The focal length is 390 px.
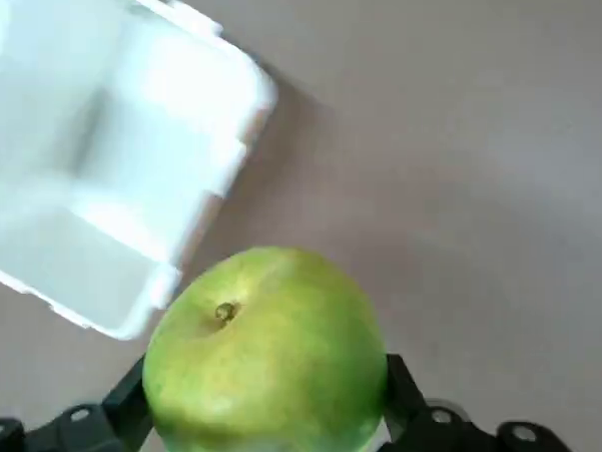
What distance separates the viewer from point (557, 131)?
293 millimetres

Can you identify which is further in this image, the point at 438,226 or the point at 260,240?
the point at 260,240

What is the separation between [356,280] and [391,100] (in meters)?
0.15

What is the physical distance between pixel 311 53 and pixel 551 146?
19.6 centimetres

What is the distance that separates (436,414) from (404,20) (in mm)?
273

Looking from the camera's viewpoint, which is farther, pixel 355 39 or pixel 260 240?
pixel 260 240

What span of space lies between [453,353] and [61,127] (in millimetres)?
375

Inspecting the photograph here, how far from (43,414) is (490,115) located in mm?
573

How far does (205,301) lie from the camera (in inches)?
5.11

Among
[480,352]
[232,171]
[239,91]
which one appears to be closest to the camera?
[239,91]

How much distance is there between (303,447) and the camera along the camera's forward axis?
0.10m

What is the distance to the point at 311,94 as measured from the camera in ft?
1.01

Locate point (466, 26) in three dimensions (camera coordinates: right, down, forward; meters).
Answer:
(0.118, -0.142, 0.280)

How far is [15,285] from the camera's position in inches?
10.97

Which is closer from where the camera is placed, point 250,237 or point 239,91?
point 239,91

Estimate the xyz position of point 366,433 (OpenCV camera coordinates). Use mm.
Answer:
(19, 62, 114)

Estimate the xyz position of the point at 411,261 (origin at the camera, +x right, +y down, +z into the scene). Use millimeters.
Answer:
(96, 31, 338)

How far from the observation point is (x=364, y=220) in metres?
0.33

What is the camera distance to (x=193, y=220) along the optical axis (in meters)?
0.35

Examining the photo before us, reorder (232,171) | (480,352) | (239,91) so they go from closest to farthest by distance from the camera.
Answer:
(239,91), (232,171), (480,352)

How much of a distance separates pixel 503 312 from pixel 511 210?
0.304 ft

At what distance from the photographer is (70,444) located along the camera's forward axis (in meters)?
0.09

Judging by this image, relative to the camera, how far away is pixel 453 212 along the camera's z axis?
321mm
